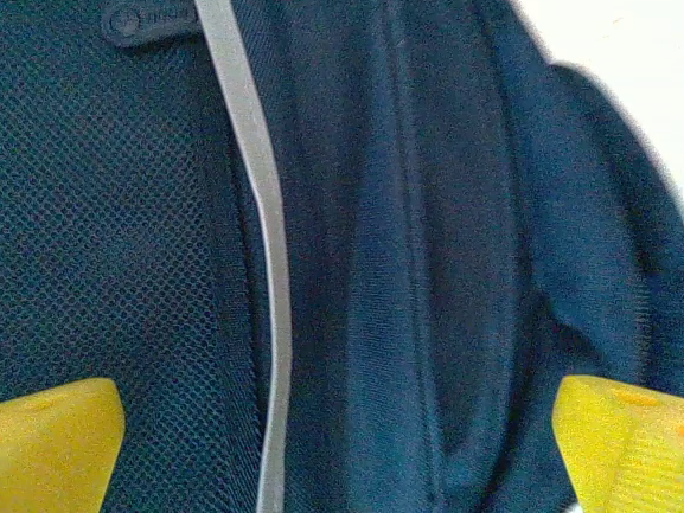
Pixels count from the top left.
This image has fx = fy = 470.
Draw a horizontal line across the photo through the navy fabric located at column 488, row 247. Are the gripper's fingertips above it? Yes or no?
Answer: No
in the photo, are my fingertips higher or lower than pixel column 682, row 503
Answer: Higher
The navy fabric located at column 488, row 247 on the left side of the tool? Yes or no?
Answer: No
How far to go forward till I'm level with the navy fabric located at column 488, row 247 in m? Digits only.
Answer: 0.053
